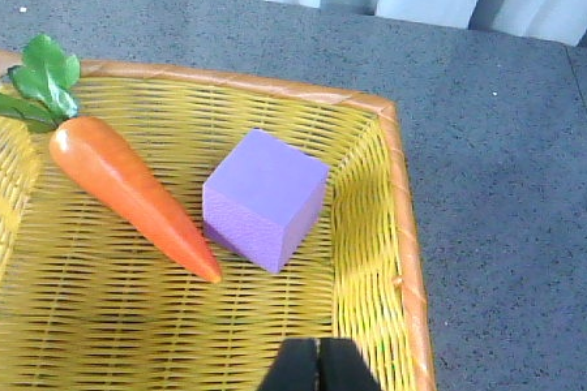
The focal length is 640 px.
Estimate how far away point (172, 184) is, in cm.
45.5
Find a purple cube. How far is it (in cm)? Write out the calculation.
Pixel: (264, 192)
Endpoints: (234, 250), (290, 146)
Size in the image = √((290 - 234)² + (250 - 146)²) = 118 px
Actual size ≈ 7.9 cm
Depth = focal length · actual size / size in the image = 640 · 7.9 / 118 = 42.8 cm
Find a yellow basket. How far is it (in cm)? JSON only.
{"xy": [76, 368], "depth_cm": 37.8}
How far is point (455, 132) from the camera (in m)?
0.558
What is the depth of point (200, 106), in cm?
45.4
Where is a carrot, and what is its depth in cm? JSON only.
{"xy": [90, 151], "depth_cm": 40.3}
